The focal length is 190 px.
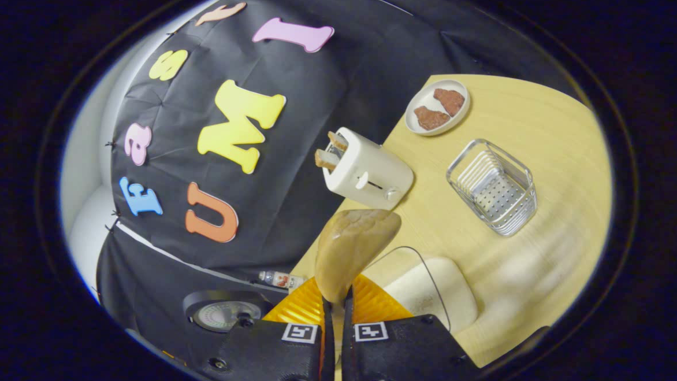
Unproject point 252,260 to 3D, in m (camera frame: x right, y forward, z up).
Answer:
(-0.464, 0.861, -0.425)

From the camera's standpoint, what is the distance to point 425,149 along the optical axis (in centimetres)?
39.4

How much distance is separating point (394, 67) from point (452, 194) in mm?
605

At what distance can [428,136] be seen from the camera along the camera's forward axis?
1.304 ft

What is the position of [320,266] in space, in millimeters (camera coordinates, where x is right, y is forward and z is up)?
(-9, 88, -45)

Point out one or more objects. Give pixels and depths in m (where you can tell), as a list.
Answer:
- plate (436,100): 0.385 m
- small bottle (276,279): 0.574 m
- wire chopstick holder (494,186)
- white toaster (366,169): 0.346 m
- wooden spoon (354,247): 0.081 m

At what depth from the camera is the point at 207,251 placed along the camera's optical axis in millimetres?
782

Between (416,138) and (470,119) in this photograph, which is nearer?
(470,119)

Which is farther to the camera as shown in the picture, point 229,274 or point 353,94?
point 229,274

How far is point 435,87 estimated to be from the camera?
38.2cm

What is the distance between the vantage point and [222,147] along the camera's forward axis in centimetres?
63.3

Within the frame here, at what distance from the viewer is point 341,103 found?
0.605 metres

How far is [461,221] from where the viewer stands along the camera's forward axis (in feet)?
0.810

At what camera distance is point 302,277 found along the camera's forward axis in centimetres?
63.8

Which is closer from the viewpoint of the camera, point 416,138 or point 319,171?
point 416,138

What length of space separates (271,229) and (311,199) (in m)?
0.263

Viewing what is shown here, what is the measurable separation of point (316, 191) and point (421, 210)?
0.490m

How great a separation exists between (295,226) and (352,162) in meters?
0.589
